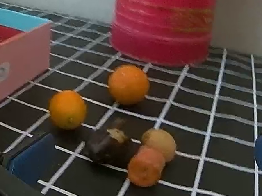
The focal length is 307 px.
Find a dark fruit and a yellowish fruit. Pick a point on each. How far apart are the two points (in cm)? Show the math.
Dark fruit: at (111, 144), depth ≈ 20.3 cm
Yellowish fruit: at (160, 142), depth ≈ 21.5 cm
Offset in the image plane ≈ 3.4 cm
Depth offset = 21.5 − 20.3 = 1.2 cm
Distance = √(offset in the image plane² + depth offset²) = √(3.4² + 1.2²) = 3.6 cm
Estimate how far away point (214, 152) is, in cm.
24.8
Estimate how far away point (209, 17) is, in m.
0.421
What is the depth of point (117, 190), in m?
0.193
